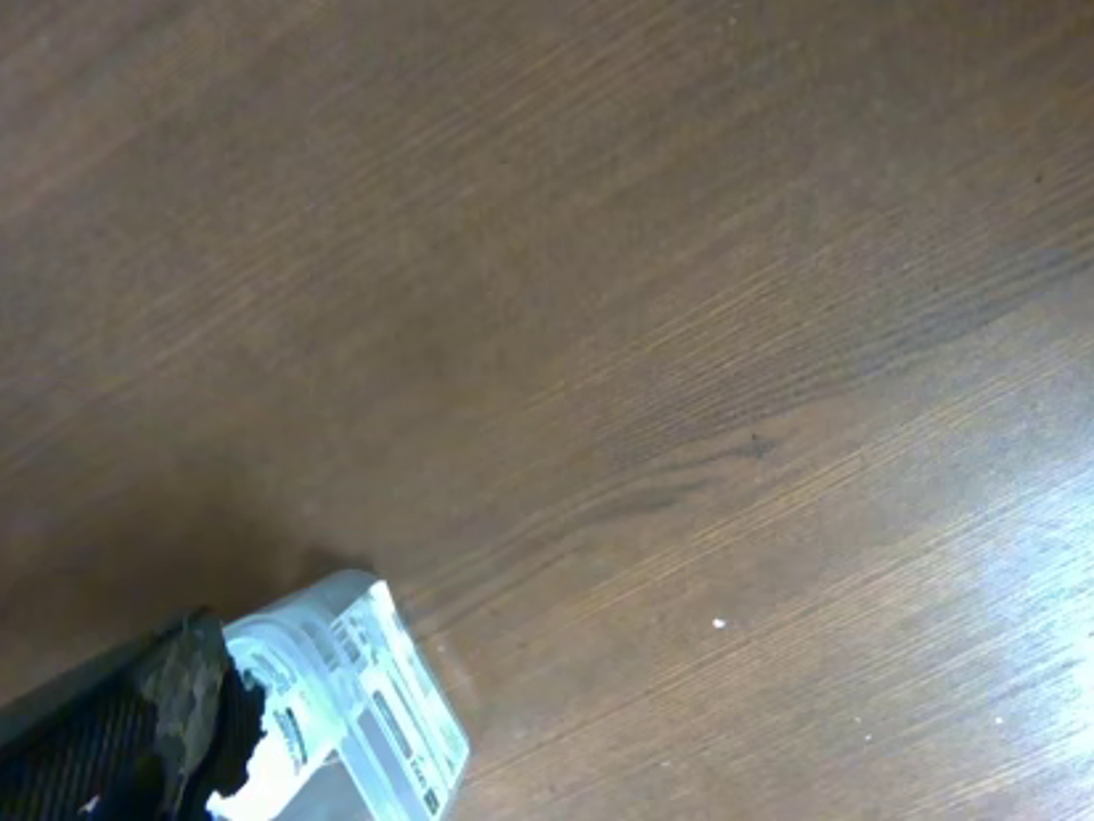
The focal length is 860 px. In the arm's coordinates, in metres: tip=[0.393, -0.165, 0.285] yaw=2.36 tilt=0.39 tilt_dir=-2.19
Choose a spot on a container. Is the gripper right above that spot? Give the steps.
Container: pixel (364, 750)
Spot straight below the gripper: (689, 387)
Offset right in the image ≈ -0.119 m
Offset up in the image ≈ -0.129 m
Image right, in the arm's axes = (cos(yaw), sin(yaw)) = (cos(2.36), sin(2.36)) = (-0.710, 0.704)
Image up, in the arm's axes = (-sin(yaw), cos(yaw)) = (-0.704, -0.710)
Move = offset right × image right + offset up × image up = -0.119 × (-0.710, 0.704) + (-0.129) × (-0.704, -0.710) = (0.175, 0.008) m
Goal = tip + move = (0.393, -0.165) + (0.175, 0.008) = (0.568, -0.157) m
Distance to move = √(0.175² + 0.008²) = 0.175 m
Lined up (within 0.02 m)? 0.175 ≥ 0.02, so no
